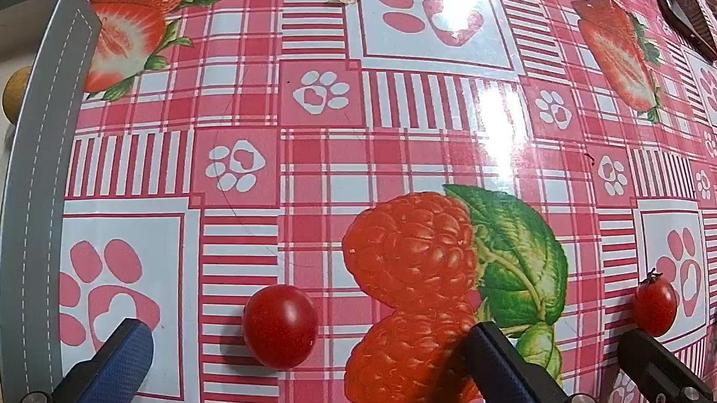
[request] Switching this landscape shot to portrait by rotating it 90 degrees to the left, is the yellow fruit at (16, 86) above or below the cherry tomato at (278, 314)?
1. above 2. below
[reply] 2. below
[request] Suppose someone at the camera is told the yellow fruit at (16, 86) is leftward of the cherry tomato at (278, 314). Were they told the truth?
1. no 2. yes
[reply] 2. yes
